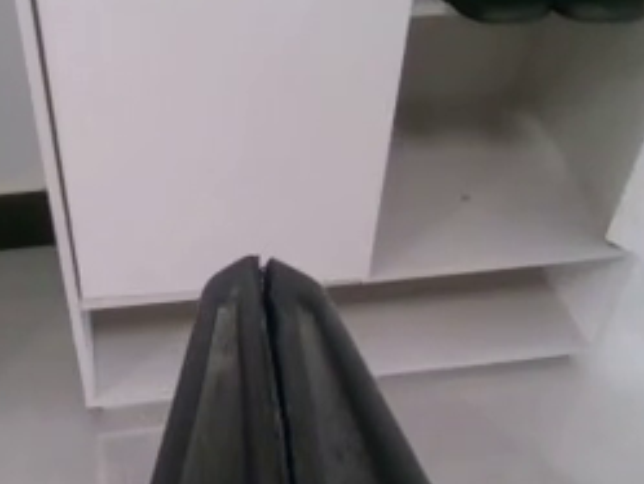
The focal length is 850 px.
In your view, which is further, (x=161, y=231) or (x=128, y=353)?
(x=128, y=353)

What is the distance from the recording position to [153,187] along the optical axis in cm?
67.1

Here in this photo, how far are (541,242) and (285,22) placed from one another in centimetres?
37.1

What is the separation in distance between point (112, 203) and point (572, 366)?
21.28 inches

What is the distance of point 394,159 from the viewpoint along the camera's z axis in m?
0.931

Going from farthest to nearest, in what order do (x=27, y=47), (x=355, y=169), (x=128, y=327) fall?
(x=128, y=327), (x=355, y=169), (x=27, y=47)

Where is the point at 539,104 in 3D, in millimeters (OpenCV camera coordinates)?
(228, -146, 990)

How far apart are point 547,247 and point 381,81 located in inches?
11.18

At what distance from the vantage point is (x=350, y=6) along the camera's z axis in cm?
61.5

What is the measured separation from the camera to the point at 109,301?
736 mm

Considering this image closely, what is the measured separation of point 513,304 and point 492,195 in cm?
13.7

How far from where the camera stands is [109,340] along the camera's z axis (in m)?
0.869

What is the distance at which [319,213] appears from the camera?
728 mm

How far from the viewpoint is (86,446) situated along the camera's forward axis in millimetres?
804

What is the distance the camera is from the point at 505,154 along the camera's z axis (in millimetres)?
950

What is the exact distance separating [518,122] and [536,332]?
230 mm

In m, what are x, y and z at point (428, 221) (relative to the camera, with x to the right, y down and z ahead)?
(0.098, -0.018, 0.864)

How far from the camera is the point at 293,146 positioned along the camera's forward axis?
679 millimetres

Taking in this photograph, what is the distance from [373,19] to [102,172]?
228 millimetres

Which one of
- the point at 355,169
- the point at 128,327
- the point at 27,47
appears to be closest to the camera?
the point at 27,47

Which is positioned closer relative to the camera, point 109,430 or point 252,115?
point 252,115

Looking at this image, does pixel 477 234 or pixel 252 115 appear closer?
pixel 252 115

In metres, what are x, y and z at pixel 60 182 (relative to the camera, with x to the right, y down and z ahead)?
(-0.203, -0.046, 0.645)
